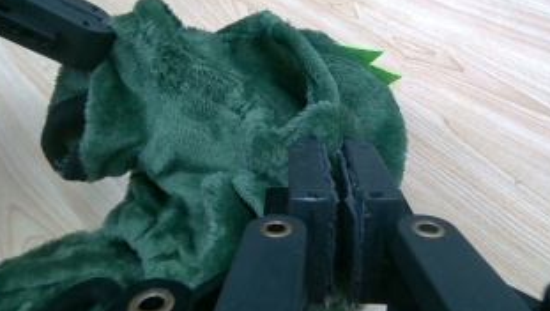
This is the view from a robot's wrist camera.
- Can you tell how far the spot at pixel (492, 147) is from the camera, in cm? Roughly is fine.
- The depth is 23 centimeters.
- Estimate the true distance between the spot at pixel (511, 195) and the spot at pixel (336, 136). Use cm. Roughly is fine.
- roughly 15 centimeters
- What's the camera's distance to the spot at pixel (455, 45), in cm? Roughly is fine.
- I'd estimate 28 centimeters.
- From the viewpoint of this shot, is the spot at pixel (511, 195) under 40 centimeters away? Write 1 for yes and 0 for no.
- 1
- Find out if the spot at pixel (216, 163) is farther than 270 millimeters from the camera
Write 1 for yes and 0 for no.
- 0
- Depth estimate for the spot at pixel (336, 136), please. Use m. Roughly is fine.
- Maybe 0.11 meters.
